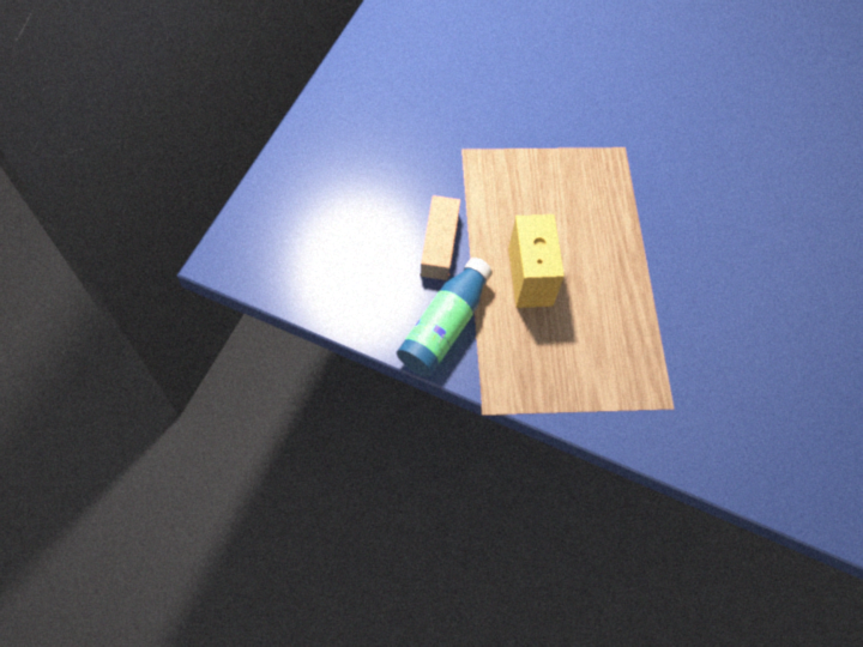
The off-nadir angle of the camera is 26 deg.
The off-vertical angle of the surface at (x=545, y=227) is 90 deg.
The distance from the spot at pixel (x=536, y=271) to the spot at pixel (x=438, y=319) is 4.5 in.
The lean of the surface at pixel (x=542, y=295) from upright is 0 deg.
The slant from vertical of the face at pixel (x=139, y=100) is 0 deg.
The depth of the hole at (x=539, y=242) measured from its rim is 0.2 in.
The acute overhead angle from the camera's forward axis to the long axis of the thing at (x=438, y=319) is 27 deg.
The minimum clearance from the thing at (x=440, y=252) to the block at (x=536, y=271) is 2.5 in.
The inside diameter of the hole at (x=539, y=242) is 0.5 in.
